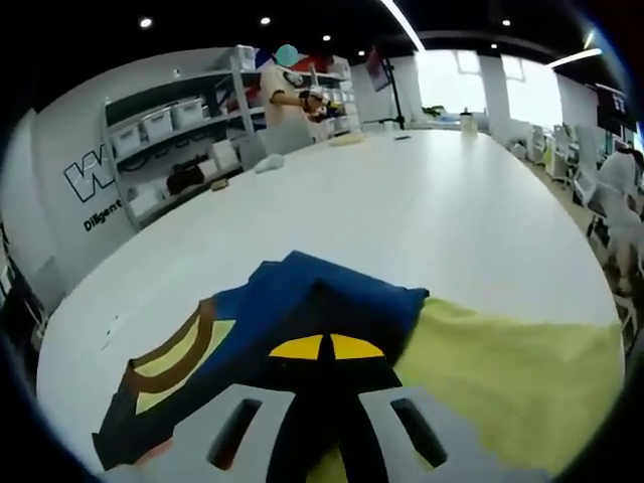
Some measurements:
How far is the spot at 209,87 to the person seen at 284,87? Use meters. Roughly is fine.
1.53 meters.
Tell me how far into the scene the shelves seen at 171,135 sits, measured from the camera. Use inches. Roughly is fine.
51 inches.
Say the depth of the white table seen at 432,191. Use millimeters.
332 millimeters.
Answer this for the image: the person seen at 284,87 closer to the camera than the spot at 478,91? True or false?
True.
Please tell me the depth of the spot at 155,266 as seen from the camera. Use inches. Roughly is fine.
12 inches.
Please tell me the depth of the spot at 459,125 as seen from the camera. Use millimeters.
2076 millimeters.
